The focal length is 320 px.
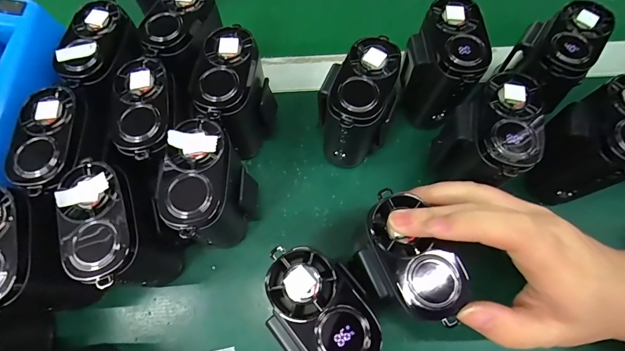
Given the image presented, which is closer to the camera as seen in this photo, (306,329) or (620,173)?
(306,329)

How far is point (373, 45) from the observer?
217 mm

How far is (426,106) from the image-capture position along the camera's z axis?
262mm

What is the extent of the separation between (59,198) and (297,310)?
0.468 feet

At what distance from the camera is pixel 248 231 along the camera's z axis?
0.842 ft

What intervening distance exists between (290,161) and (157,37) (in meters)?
0.14

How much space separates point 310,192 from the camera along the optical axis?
0.27 meters

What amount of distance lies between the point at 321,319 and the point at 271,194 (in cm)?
12.6

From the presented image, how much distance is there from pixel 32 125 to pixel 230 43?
0.437 ft

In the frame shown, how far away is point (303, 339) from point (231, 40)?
19.0 cm

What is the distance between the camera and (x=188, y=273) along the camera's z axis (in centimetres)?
24.6

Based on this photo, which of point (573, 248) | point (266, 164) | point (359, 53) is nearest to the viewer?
point (573, 248)

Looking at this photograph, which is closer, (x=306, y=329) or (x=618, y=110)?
(x=306, y=329)

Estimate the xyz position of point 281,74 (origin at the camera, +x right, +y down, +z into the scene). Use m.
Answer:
(-0.031, -0.099, 0.311)

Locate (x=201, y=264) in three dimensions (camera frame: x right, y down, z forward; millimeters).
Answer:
(-85, 68, 247)

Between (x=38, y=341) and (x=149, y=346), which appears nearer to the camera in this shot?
(x=38, y=341)

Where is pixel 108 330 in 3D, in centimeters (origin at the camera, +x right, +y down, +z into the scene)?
(-14.6, 11.1, 23.2)

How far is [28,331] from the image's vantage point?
0.20 metres

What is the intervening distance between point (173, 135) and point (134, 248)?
0.07 metres

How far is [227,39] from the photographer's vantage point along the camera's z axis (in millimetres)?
219

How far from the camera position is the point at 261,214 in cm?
26.1

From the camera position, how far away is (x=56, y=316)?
231 millimetres

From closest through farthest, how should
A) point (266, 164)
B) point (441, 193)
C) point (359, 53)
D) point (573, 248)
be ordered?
point (573, 248) → point (441, 193) → point (359, 53) → point (266, 164)
